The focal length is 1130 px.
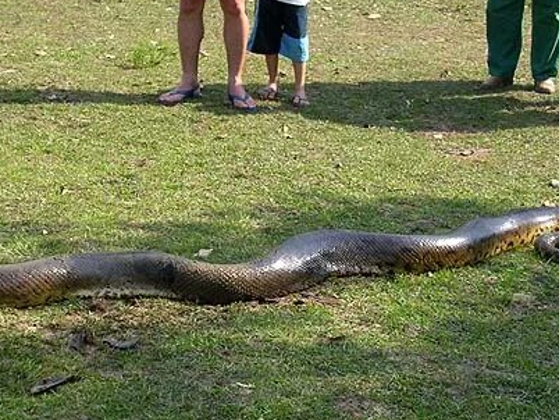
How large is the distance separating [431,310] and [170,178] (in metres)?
2.18

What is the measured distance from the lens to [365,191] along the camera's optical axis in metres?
6.60

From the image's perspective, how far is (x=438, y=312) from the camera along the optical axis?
197 inches

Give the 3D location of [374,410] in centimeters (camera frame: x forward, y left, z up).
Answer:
(408, -34, -72)

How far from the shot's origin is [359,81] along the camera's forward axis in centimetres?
926

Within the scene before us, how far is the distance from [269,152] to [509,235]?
198cm

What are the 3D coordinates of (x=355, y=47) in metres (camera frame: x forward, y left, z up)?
(10.52, -0.71, 1.51)

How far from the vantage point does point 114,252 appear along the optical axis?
514cm

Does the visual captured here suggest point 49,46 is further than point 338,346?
Yes

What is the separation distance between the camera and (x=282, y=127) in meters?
7.81

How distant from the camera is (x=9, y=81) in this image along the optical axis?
341 inches

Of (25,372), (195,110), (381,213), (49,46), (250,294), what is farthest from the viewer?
(49,46)

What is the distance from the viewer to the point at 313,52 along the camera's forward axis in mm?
10284

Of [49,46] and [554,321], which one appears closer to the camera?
[554,321]

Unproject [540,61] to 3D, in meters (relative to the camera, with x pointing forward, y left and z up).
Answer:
(8.97, -2.07, 1.17)

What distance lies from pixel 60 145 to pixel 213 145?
3.22 ft

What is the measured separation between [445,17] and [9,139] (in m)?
6.23

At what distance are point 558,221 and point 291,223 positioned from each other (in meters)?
1.41

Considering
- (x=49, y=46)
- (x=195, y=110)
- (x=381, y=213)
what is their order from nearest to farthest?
1. (x=381, y=213)
2. (x=195, y=110)
3. (x=49, y=46)

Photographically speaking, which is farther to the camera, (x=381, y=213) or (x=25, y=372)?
(x=381, y=213)

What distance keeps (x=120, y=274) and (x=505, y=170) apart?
313 cm

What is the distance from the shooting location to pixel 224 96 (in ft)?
28.0

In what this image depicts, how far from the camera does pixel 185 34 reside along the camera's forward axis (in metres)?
8.11
